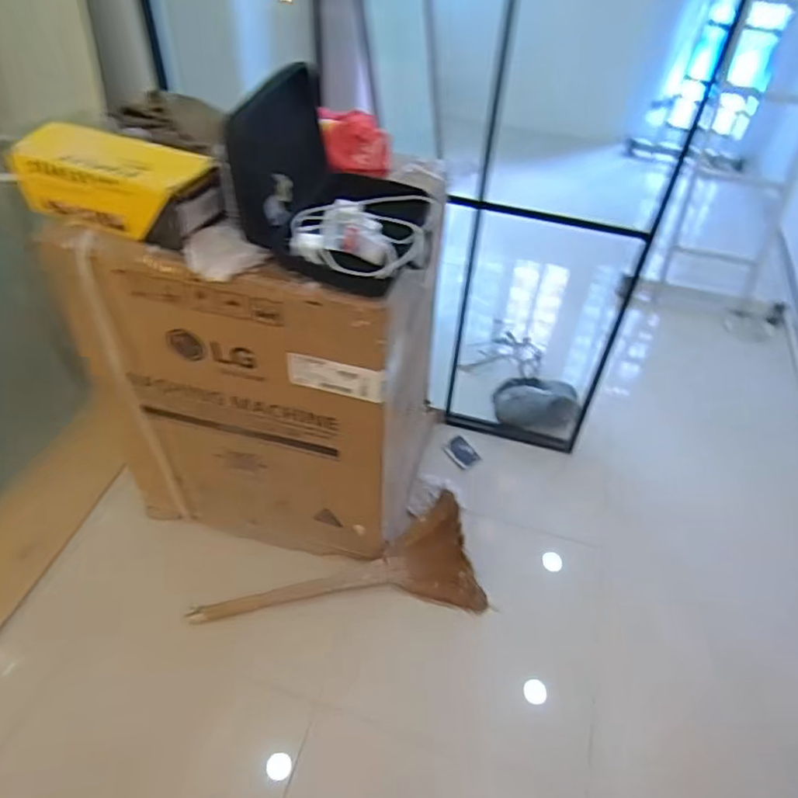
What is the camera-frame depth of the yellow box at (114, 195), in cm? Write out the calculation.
Edges: (8, 153), (220, 210)
True size across the view ≈ 38.7 cm
Size in the image = √((220 − 8)² + (210 − 153)²) = 220 px
Focal length ≈ 620 px
Distance from the camera = focal length × true size ÷ size in the image = 620 × 38.7 ÷ 220 = 109.1 cm
